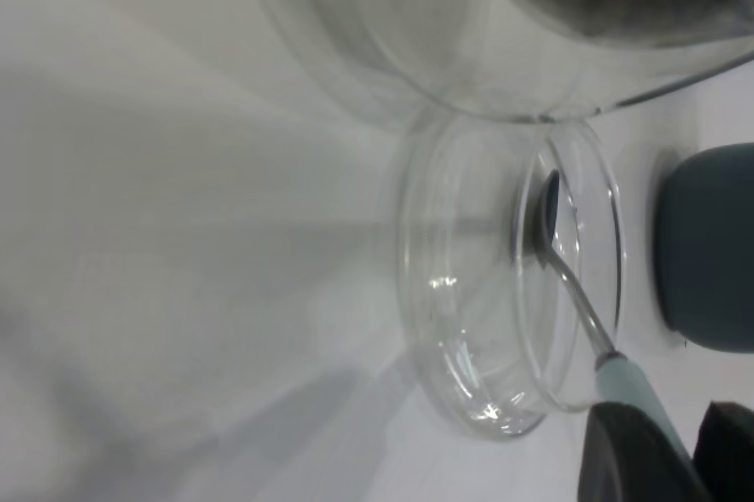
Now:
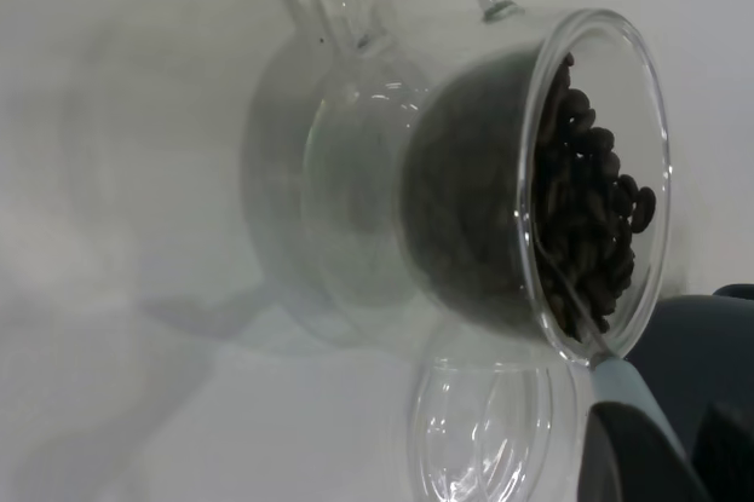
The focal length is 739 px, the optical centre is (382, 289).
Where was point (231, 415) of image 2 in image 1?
[214, 180]
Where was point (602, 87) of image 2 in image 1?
out of view
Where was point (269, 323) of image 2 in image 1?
[258, 48]
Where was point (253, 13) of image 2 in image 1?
out of view
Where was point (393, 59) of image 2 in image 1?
out of view
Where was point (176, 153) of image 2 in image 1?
out of view
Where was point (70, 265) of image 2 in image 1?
out of view
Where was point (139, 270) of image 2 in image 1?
out of view
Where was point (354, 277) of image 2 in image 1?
[370, 16]
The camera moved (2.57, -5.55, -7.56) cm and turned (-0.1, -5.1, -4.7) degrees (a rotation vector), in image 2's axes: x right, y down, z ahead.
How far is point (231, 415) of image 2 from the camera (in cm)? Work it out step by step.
Same point in image 1: (214, 180)
Lens distortion: small
With the camera's turn undone = (214, 180) rotated by (0.1, 5.1, 4.7) degrees = (291, 170)
Disparity in y = 170 - 415 = -245 px
Pixels from centre = 170 - 289 = -119 px
Depth = (focal length * move down - pixels from centre * move ahead) / disparity = (739 * (-5.55) - (-119) * (-7.56)) / (-245) = (-4101.45 - 899.64) / (-245) = -5001.09 / (-245) = 20.4 cm
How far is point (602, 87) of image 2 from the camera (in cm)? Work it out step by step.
Same point in image 1: out of view, so can't triangulate
Depth ~ 21.2 cm
